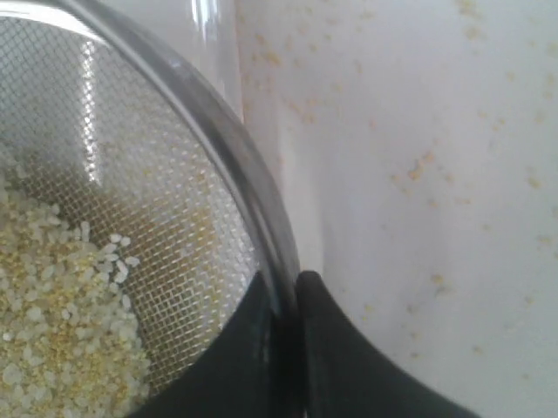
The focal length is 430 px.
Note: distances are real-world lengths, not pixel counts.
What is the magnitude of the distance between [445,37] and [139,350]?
15.3 centimetres

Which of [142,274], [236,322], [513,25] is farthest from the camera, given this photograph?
[142,274]

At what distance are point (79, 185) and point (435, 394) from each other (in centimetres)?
13.9

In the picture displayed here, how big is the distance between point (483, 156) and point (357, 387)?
99 millimetres

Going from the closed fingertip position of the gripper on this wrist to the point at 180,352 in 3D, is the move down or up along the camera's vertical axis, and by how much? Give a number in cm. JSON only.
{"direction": "down", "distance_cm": 2.6}

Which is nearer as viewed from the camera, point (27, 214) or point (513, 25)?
point (513, 25)

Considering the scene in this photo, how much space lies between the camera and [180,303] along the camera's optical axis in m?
0.157

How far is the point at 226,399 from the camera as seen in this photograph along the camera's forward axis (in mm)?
63

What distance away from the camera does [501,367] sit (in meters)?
0.149

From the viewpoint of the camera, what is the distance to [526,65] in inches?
5.14

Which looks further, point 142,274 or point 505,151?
point 142,274

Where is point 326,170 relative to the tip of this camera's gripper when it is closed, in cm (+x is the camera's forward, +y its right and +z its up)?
(3.0, 1.5, 4.1)

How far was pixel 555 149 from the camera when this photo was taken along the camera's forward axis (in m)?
0.133

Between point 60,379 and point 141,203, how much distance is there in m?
0.075

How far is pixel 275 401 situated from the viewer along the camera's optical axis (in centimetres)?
8.9

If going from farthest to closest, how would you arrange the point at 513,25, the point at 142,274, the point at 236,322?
the point at 142,274 → the point at 513,25 → the point at 236,322

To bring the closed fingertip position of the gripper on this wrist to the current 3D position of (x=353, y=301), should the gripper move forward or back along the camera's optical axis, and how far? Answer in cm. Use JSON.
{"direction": "forward", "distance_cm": 3.7}

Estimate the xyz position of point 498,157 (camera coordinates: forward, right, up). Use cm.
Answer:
(13.7, 7.0, 1.1)

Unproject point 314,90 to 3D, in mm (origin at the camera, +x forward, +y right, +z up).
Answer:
(146, 12, 34)

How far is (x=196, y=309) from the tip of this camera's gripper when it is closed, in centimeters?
4.7

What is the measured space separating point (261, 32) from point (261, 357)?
0.356 feet

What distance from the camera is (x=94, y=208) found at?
6.30 inches

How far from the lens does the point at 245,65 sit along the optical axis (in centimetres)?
14.9

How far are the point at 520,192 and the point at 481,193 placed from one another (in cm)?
1.1

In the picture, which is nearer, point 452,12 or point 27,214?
point 452,12

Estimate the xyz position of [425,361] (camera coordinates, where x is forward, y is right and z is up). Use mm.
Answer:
(155, 53, -61)

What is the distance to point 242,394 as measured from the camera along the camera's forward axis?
2.54 inches
